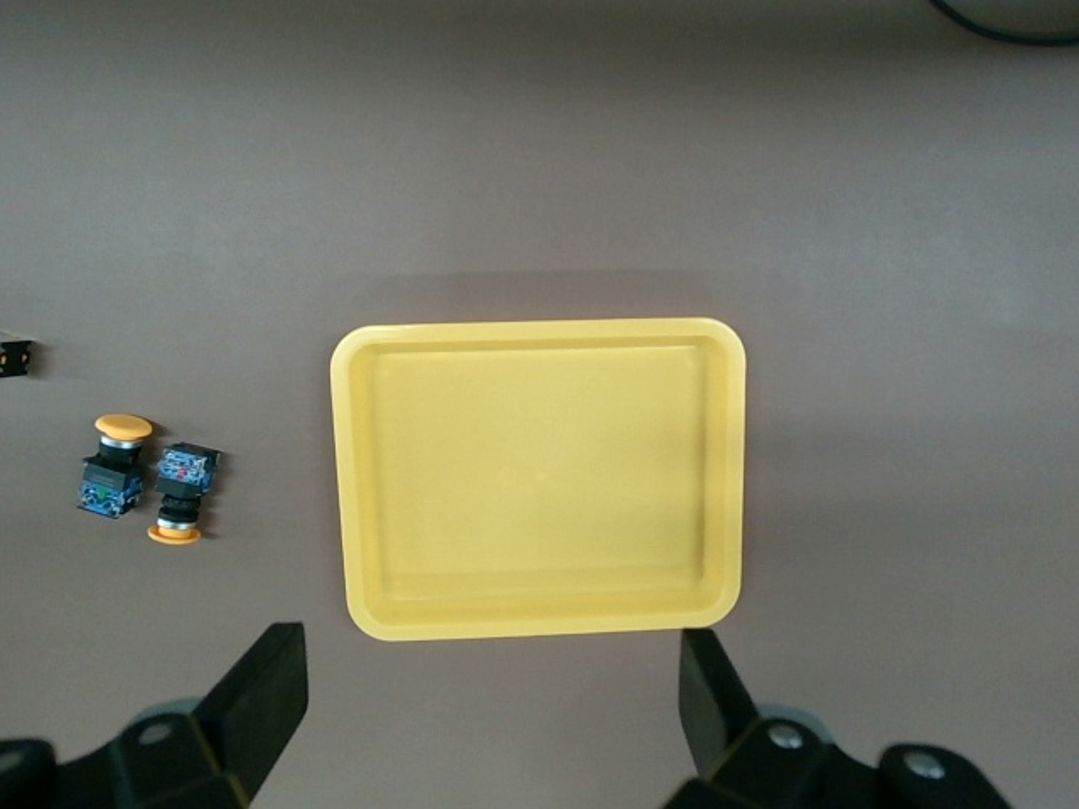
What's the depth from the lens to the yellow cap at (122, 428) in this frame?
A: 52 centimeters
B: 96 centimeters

A

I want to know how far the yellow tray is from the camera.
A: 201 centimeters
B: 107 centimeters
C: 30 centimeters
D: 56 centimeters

D

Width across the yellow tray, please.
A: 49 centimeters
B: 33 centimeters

B

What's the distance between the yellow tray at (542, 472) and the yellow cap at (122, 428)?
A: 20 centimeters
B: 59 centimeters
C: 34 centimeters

C

